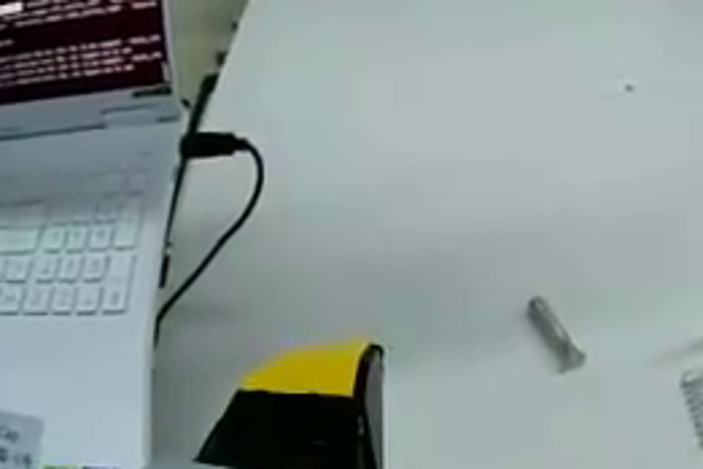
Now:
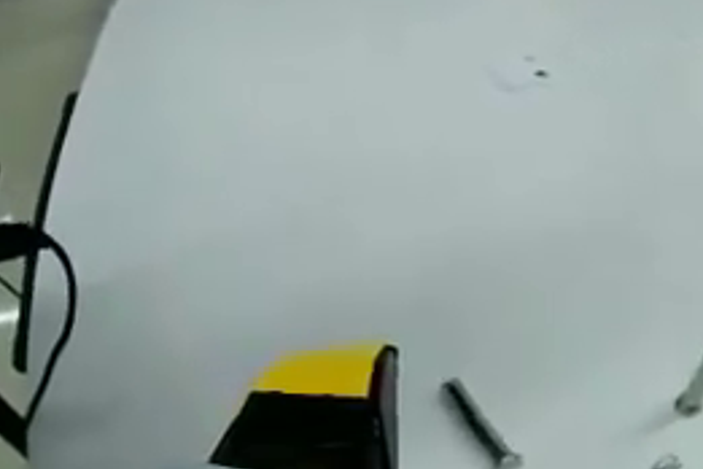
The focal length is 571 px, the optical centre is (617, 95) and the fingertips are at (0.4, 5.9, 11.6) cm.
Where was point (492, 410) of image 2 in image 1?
[565, 321]
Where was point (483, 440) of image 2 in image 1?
[554, 344]
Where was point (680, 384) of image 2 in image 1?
out of view
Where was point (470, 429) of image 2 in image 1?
[544, 336]
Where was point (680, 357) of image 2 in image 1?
out of view
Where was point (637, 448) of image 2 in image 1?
[672, 365]
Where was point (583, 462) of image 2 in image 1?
[629, 369]
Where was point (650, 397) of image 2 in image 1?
[688, 329]
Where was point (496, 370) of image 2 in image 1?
[571, 297]
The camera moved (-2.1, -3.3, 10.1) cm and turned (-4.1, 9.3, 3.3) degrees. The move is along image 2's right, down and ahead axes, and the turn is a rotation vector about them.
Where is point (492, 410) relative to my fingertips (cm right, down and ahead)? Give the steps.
Same point in image 1: (565, 321)
Lens distortion: too large to triangulate
Estimated depth ≈ 26.6 cm
Right of the camera ≈ -6.7 cm
Down from the camera ≈ 16.8 cm
Offset = (right, down, depth) - fingertips = (-6.7, 16.8, 26.6) - (0.4, 5.9, 11.6) = (-7.1, 10.9, 15.0) cm
If I closed now, would that point be between the fingertips? no
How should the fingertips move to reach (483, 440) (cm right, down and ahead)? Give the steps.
Same point in image 1: (554, 344)
Lens distortion: too large to triangulate
Estimated depth ≈ 24.7 cm
Right of the camera ≈ -6.9 cm
Down from the camera ≈ 17.6 cm
Offset = (right, down, depth) - fingertips = (-6.9, 17.6, 24.7) - (0.4, 5.9, 11.6) = (-7.3, 11.7, 13.1) cm
If I closed now, would that point be between the fingertips? no
